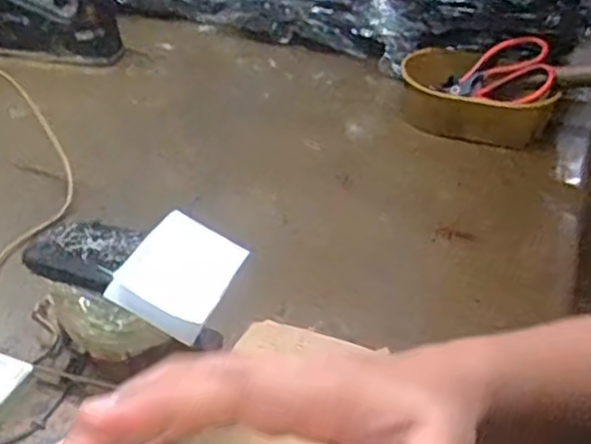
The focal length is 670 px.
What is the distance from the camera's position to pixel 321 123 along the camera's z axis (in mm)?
1012

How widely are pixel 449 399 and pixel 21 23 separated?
915mm

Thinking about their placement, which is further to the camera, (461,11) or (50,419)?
(461,11)

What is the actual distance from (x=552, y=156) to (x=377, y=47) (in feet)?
0.945

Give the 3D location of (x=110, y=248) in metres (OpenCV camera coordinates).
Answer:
(-0.122, 0.018, 0.452)

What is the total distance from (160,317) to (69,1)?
2.271 feet

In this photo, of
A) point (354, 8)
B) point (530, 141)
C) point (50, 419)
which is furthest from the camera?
point (354, 8)

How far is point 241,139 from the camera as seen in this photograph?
1052 mm

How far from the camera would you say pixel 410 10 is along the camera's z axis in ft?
2.850

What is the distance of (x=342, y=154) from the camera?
99.2cm

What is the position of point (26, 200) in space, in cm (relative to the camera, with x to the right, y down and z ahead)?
(-28.1, -2.2, 72.1)

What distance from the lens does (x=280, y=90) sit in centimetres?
106.0

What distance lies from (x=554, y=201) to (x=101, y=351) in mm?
697

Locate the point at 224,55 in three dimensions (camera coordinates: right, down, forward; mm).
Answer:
(-118, -277, 1147)

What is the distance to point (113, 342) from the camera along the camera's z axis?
46.1cm

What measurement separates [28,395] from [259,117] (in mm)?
656

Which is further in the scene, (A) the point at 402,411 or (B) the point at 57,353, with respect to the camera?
(B) the point at 57,353

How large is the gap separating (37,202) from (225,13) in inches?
19.94

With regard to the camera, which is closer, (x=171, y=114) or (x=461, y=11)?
(x=461, y=11)

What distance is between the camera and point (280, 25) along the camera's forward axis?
1045mm

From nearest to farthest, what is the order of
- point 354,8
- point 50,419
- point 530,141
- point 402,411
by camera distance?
point 402,411
point 50,419
point 530,141
point 354,8

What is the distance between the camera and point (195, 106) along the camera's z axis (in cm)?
104.1

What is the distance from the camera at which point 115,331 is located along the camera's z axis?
17.85 inches
